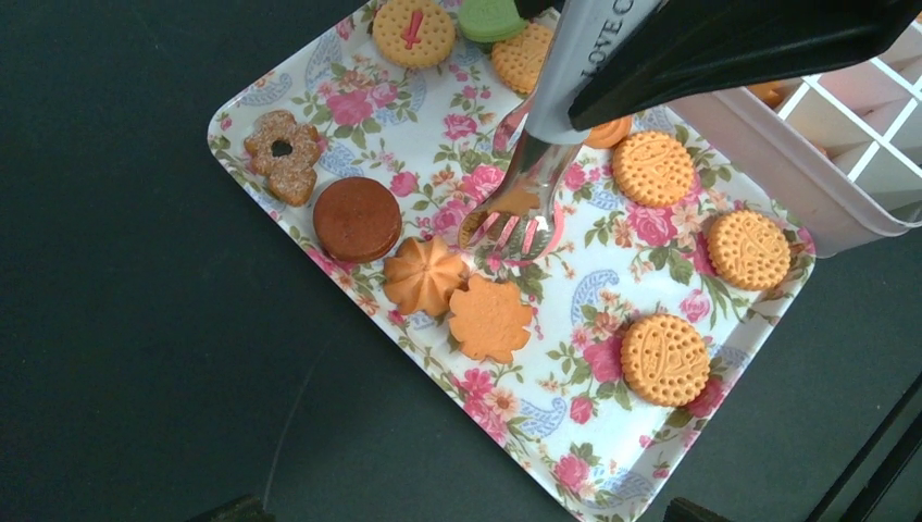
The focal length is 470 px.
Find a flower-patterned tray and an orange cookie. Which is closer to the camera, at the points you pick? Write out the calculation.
Flower-patterned tray: at (405, 124), depth ≈ 27.4 cm
Orange cookie: at (663, 350), depth ≈ 24.7 cm
Depths: 24.7 < 27.4
Closer: orange cookie
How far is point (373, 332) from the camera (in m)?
0.244
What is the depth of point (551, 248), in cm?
26.5
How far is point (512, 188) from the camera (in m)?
0.181
